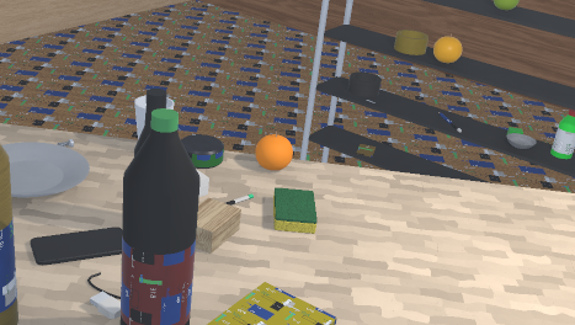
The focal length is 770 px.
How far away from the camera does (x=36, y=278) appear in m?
1.053

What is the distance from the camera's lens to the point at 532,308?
3.749ft

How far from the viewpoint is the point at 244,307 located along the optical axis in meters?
1.023

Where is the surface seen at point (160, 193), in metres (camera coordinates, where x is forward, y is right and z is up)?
(0.836, -0.139, -0.035)

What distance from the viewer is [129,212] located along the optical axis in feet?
2.820

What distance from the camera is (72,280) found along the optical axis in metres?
1.061

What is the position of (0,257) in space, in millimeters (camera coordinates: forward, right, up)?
(887, -340, -113)

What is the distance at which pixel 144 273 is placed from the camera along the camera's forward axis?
0.882m

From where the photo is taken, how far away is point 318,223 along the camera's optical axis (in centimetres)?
128.9

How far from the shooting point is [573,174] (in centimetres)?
213.9

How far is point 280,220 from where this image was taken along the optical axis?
124.4 centimetres
